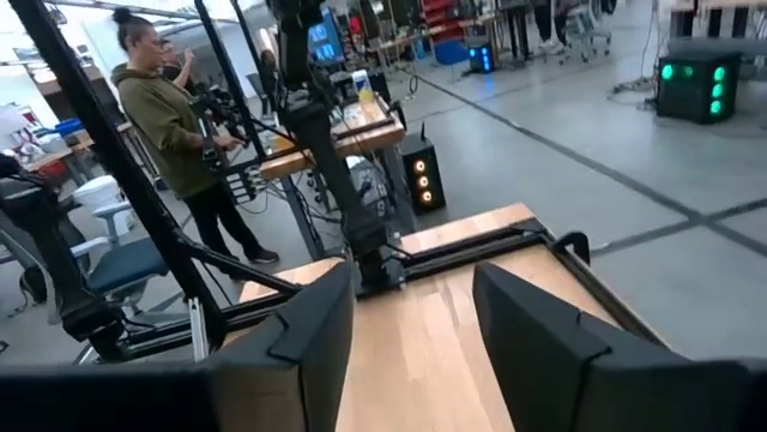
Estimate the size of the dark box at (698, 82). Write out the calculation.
Physical span ≈ 50.3 cm
Edges: (697, 123), (699, 52)
Span in the image = √((699 − 697)² + (123 − 52)²) = 71 px
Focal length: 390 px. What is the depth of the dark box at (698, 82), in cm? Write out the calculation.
Depth = focal length × physical span / span in the image = 390 × 50.3 / 71 = 276.3 cm
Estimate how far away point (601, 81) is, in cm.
445.2
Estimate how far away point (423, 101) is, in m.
5.605
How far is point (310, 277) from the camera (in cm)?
93.7
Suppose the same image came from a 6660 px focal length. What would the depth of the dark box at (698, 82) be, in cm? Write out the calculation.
Depth = focal length × physical span / span in the image = 6660 × 50.3 / 71 = 4718.3 cm
